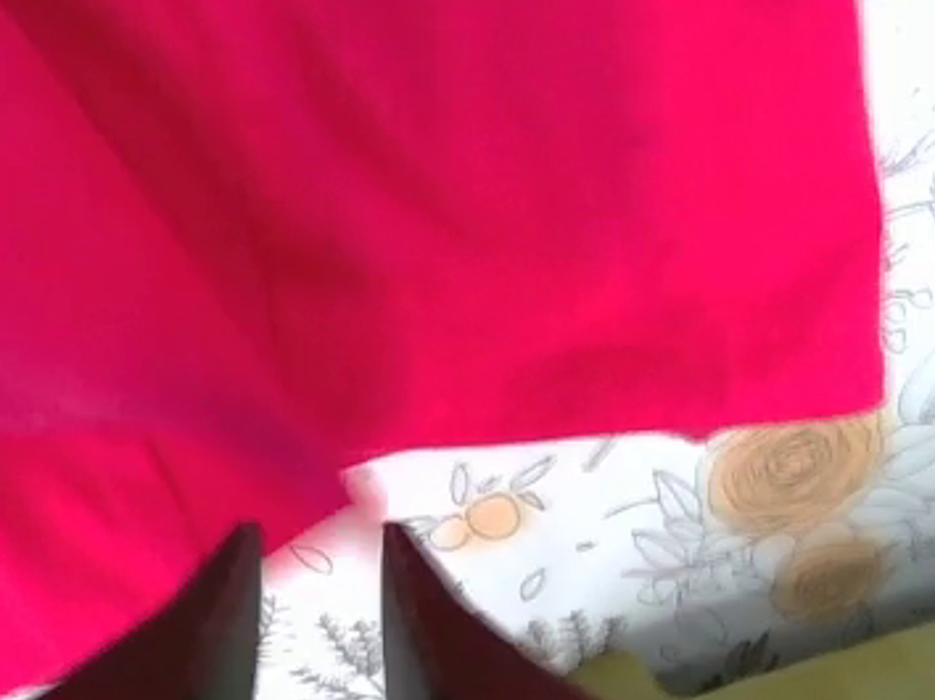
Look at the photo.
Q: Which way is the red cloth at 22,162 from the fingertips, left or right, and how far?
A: left by 4.3 cm
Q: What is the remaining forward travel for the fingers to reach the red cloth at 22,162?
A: 4.2 cm
